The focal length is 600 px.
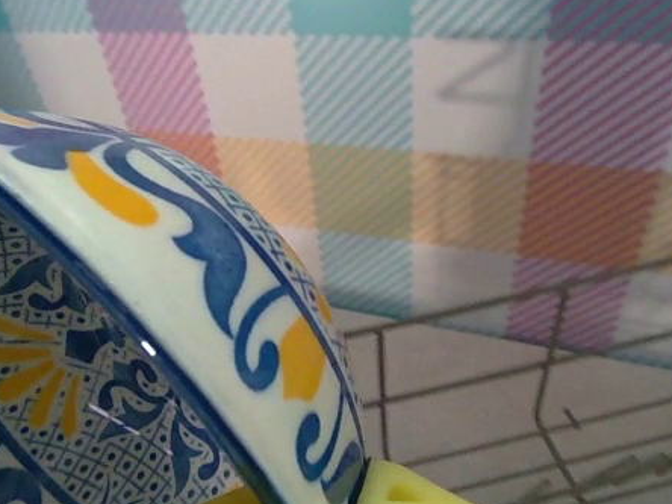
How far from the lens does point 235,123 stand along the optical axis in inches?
19.69

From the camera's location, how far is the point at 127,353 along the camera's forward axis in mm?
139

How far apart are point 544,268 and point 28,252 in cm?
43.6

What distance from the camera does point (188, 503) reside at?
13.2cm

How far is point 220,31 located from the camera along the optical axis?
1.482ft

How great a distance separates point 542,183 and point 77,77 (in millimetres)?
402

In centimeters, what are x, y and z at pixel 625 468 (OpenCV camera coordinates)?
(19.2, 14.4, 39.1)

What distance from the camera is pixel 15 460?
0.437 feet

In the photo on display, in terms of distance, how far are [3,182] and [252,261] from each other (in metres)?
0.031

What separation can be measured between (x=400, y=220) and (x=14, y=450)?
40.3 cm

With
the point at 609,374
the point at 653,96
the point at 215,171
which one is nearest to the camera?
the point at 653,96

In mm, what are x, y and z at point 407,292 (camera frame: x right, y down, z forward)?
(67, 38, 555)

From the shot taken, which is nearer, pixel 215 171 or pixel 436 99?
pixel 436 99

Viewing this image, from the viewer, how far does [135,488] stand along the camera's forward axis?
0.443ft

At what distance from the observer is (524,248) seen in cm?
48.6

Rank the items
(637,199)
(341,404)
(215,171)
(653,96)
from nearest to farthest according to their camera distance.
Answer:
(341,404) < (653,96) < (637,199) < (215,171)

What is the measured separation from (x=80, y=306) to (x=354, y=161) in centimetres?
36.8

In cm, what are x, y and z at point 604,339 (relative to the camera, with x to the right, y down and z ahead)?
(23.2, 7.6, 51.4)

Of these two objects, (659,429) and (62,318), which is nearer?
(62,318)

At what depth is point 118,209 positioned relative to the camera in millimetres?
63

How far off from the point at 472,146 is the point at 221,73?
0.204 meters

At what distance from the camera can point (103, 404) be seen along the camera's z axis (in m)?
0.139

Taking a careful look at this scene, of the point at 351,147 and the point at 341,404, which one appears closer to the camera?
the point at 341,404
